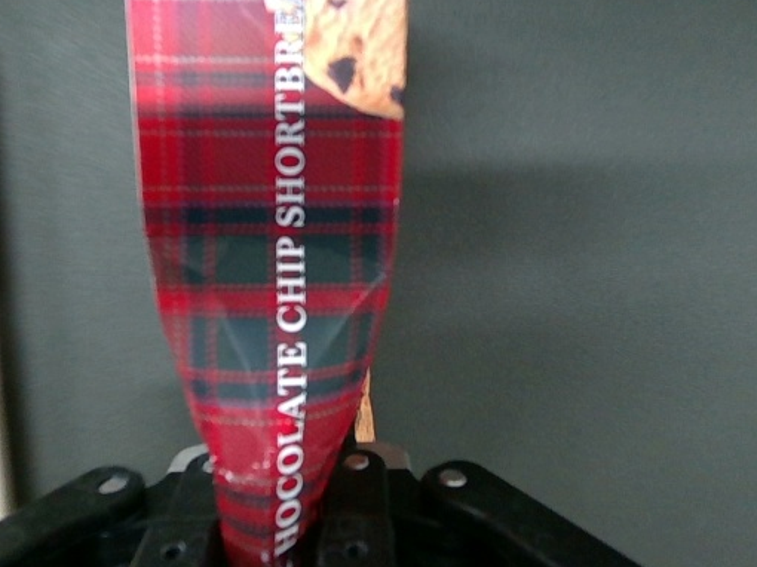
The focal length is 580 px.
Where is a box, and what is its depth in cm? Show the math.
Location: (272, 190)
Edges: (146, 230), (397, 230)
Size in the image = 397 − 146 = 251 px
Real size ≈ 3.4 cm
Depth = focal length × real size ÷ size in the image = 580 × 3.4 ÷ 251 = 7.9 cm
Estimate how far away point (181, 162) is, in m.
0.075
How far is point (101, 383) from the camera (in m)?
0.176
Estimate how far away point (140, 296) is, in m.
0.172
